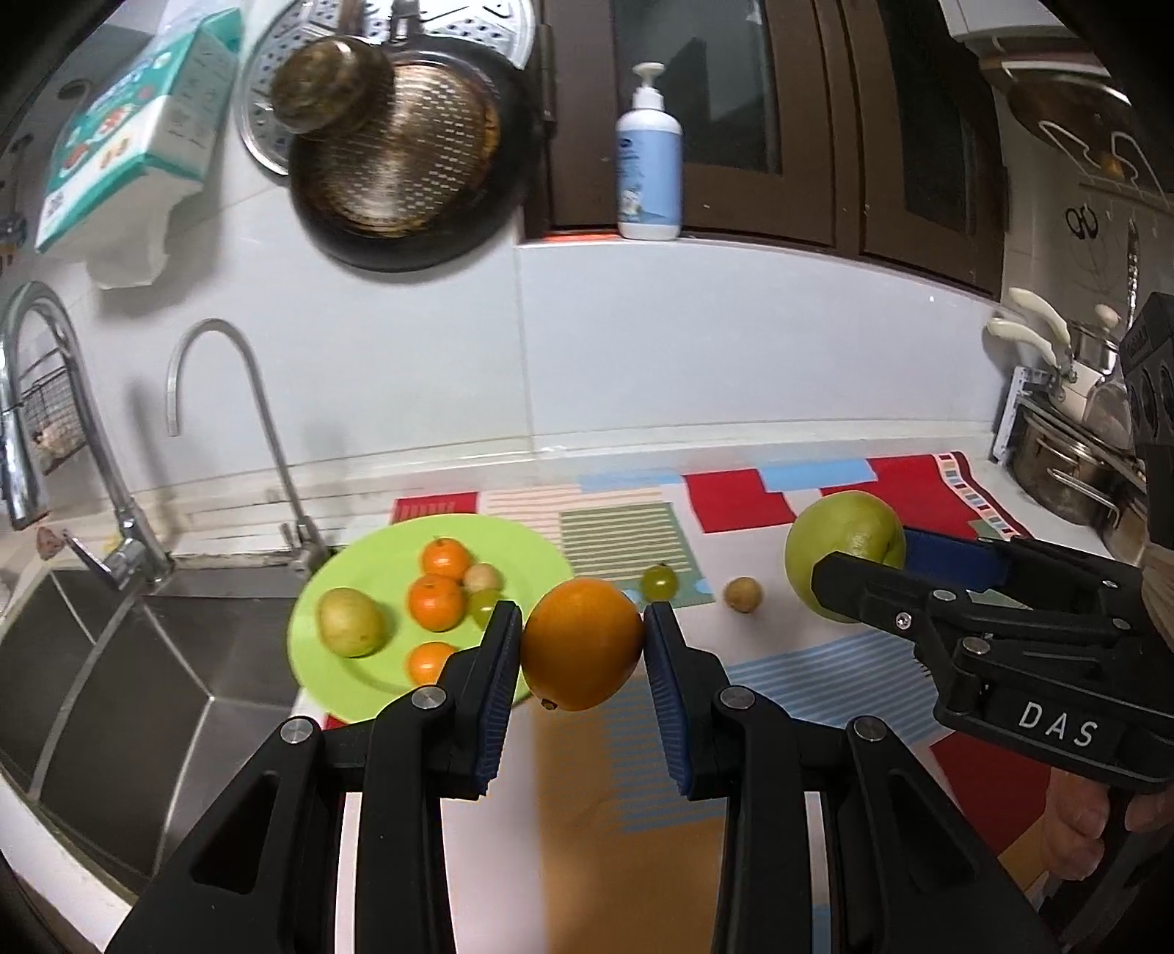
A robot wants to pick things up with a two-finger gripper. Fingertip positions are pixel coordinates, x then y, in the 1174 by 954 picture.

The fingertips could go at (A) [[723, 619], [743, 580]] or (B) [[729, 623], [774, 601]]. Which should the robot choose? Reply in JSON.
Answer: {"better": "A", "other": "slips"}

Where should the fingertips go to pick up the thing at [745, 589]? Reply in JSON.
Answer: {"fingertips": [[708, 598], [773, 602]]}

